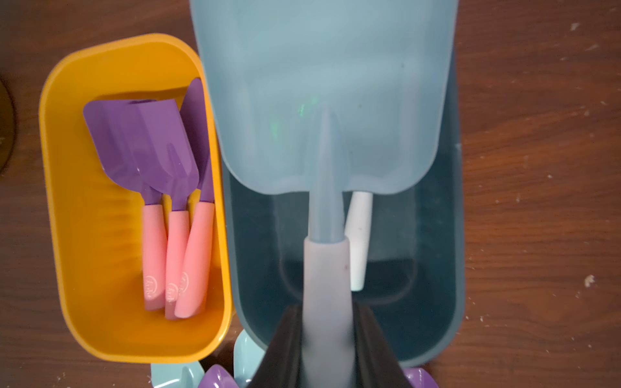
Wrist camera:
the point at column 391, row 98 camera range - 90 millimetres
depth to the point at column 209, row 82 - 97 millimetres
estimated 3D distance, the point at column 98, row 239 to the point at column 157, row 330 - 107 millimetres
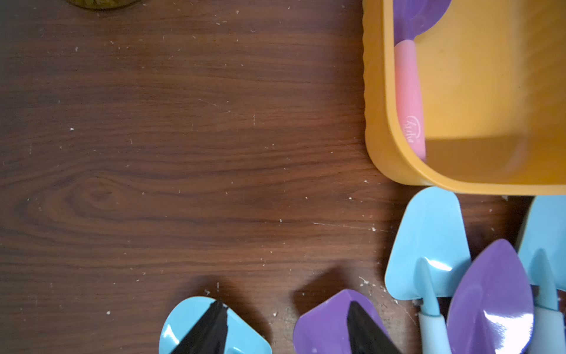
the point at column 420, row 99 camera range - 158 millimetres
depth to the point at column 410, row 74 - 161 millimetres
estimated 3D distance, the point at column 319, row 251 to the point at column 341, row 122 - 111 millimetres
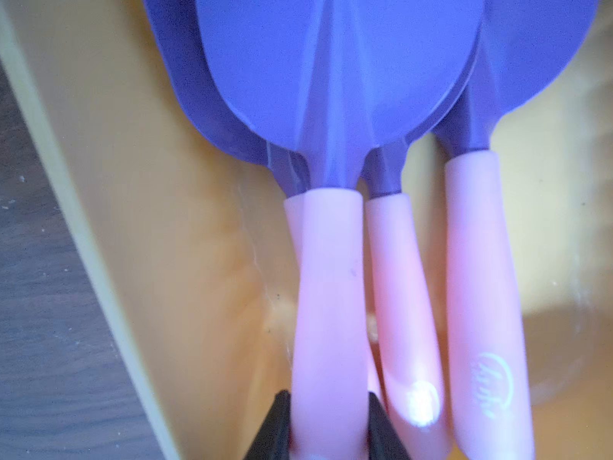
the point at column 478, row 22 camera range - 74 millimetres
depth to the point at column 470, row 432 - 83 millimetres
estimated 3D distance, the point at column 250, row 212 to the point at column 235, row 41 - 60 millimetres
